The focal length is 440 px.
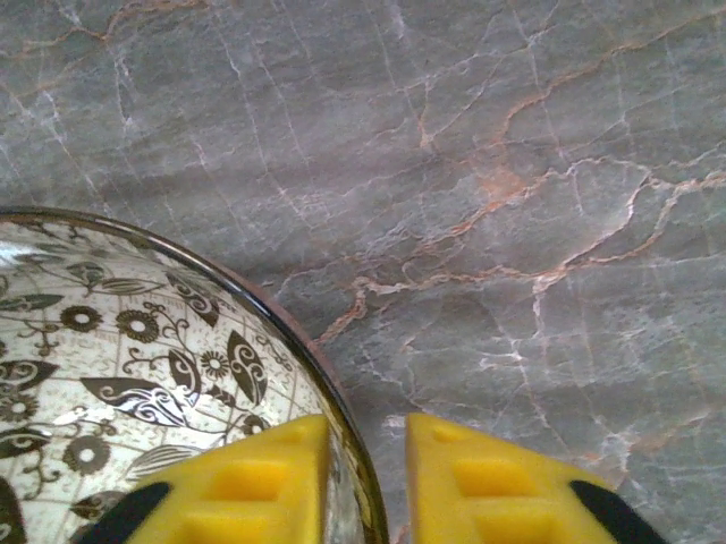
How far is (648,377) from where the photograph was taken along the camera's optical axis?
11.8 centimetres

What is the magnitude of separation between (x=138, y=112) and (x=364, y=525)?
0.118 m

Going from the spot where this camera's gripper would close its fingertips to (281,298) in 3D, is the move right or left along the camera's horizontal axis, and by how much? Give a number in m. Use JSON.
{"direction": "left", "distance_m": 0.024}

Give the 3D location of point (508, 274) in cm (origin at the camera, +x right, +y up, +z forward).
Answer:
(3.8, -0.2, 11.8)

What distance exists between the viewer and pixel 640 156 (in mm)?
111

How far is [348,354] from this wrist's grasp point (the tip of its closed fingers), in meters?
0.034

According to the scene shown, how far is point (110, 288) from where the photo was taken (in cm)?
10.8

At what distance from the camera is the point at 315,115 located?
118mm

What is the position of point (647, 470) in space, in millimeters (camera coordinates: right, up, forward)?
(77, -56, 121)

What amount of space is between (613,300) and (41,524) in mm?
163

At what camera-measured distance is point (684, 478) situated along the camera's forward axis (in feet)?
0.393

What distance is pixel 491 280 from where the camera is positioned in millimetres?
119

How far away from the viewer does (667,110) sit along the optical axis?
10.9 cm

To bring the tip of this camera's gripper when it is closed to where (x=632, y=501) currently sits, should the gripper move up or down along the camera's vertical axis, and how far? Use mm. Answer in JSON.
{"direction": "down", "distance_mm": 30}

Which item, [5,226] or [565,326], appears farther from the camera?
[565,326]

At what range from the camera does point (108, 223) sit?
0.069 m

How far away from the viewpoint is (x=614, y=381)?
119 millimetres

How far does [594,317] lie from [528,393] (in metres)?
0.027

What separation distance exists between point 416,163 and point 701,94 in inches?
2.81

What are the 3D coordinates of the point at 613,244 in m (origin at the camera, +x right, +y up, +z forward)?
(0.064, 0.006, 0.114)

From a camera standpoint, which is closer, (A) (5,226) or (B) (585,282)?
(A) (5,226)

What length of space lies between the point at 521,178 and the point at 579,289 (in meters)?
0.033

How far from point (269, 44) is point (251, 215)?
0.150 ft

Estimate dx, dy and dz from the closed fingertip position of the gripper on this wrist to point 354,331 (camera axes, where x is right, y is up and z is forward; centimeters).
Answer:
(-0.4, 1.8, 3.1)

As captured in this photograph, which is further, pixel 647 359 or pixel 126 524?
pixel 647 359
